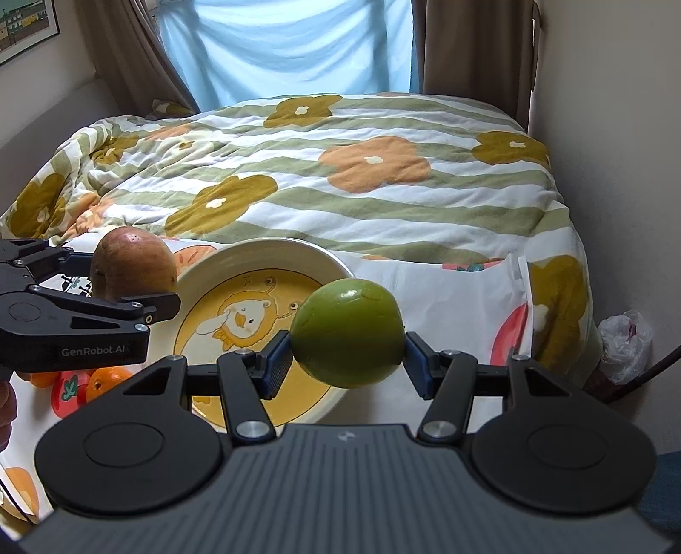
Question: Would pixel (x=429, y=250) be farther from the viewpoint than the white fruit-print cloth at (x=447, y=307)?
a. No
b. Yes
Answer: b. Yes

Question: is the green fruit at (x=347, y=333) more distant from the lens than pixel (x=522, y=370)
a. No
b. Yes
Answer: b. Yes

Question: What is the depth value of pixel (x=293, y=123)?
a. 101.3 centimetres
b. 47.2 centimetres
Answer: a. 101.3 centimetres

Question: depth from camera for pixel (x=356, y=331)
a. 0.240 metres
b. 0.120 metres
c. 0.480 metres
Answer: b. 0.120 metres

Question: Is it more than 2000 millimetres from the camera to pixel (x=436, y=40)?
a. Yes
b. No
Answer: b. No

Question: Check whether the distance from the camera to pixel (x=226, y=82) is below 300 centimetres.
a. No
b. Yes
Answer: b. Yes

